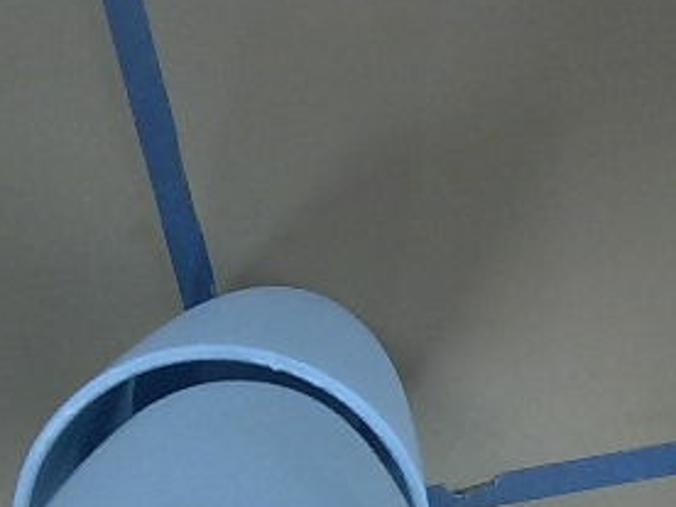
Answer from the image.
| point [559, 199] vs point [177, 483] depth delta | 5.3 inches. |
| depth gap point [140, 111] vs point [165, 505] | 5.8 inches. |
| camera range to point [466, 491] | 12.3 inches. |
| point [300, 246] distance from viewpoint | 11.9 inches. |
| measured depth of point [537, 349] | 11.9 inches. |
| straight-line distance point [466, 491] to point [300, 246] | 3.3 inches. |
